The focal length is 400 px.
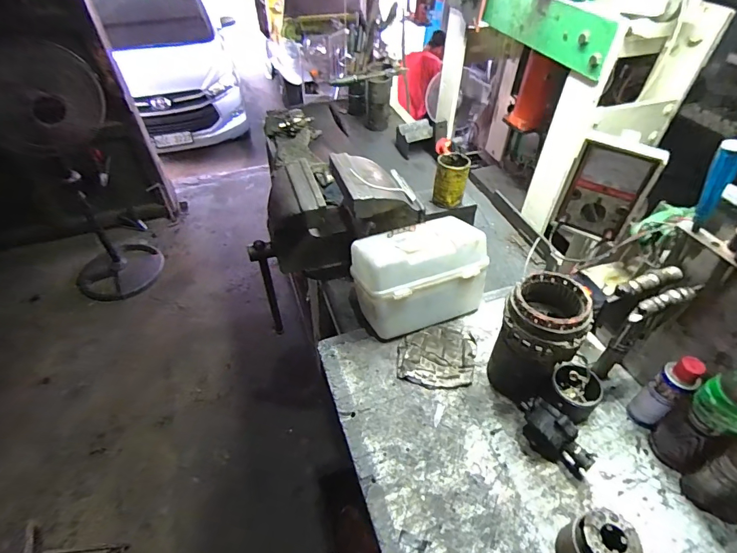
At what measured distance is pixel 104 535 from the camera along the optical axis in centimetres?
129.1

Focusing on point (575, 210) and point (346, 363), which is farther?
point (346, 363)

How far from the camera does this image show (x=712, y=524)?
2.053 feet

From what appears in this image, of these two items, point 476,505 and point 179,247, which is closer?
point 476,505

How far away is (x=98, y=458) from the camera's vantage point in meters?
1.467

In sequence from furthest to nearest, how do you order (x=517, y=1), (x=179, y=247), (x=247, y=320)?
(x=179, y=247)
(x=247, y=320)
(x=517, y=1)

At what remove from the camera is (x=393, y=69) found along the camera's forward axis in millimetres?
1405

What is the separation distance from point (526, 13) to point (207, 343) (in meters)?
1.731

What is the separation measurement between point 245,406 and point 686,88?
1.761 m

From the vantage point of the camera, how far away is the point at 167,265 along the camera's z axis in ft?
7.115

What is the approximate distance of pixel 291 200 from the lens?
85.1 cm

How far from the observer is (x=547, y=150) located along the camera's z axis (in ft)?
3.824

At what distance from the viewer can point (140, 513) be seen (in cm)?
135.6

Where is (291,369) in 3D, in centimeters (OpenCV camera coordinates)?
(-32.2, 39.4, 168.3)

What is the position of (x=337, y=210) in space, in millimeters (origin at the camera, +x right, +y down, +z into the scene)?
(-78, -166, 1006)

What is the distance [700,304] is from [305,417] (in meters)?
1.320

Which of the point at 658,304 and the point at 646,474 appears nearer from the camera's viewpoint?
the point at 658,304

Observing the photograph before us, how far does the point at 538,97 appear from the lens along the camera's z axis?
1.315 metres

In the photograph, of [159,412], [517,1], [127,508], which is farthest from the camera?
[159,412]

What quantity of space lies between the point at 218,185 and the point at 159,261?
0.780 m

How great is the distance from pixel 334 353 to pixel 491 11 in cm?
113.9

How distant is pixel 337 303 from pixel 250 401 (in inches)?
33.53

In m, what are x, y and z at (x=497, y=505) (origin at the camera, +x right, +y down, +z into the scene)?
(0.208, 0.368, 0.644)
